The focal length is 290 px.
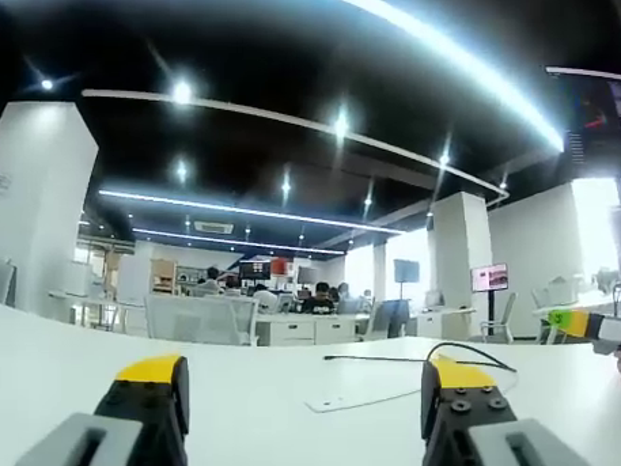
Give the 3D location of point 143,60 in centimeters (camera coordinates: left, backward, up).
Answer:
(160.3, -204.8, 166.1)

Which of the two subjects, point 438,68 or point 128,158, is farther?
point 128,158

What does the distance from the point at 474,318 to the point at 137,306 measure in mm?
4282

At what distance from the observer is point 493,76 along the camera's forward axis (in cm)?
170.3

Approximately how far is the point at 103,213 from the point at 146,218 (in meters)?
1.041

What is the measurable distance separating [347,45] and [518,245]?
4554 millimetres

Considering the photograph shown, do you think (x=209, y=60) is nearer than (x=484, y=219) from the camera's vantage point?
Yes

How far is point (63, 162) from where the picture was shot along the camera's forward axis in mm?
1919

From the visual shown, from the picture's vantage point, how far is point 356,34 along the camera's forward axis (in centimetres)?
194.7

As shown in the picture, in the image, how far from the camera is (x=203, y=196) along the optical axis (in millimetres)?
5120

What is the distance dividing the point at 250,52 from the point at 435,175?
330.8 cm

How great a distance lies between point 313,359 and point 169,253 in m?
5.799

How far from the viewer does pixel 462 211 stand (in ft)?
13.390

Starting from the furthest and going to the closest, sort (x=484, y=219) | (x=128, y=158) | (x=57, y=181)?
1. (x=484, y=219)
2. (x=128, y=158)
3. (x=57, y=181)

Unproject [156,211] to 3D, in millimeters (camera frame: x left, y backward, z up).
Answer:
(3148, -5284, 428)

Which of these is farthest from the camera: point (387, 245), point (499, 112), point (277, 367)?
point (387, 245)

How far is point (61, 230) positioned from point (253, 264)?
355.8 centimetres

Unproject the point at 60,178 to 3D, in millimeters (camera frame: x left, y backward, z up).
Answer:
(2386, -1924, 498)

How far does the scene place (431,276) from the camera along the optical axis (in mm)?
6028

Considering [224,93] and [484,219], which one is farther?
[484,219]

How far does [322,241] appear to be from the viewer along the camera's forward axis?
6645 mm

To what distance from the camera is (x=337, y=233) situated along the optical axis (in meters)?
6.502

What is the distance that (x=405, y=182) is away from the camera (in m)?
4.683
